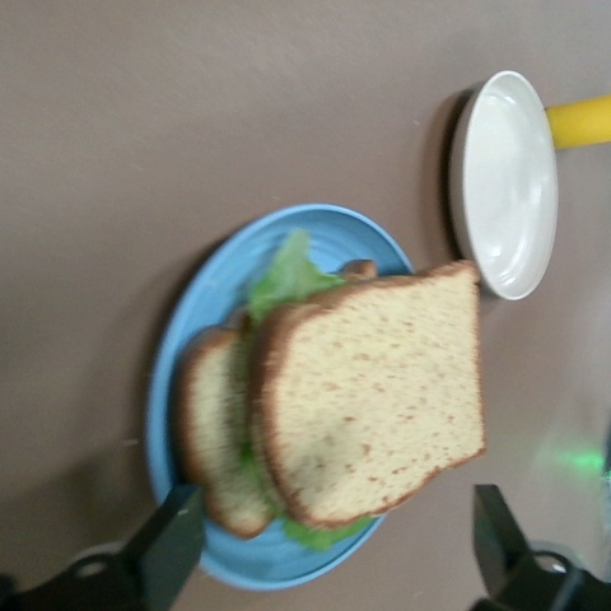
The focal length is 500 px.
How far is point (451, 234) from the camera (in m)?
0.419
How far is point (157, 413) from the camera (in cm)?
21.0
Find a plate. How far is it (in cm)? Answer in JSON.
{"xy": [262, 563], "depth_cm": 25.4}
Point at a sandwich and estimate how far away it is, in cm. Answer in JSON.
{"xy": [322, 410], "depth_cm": 22.0}
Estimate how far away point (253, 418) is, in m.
0.215
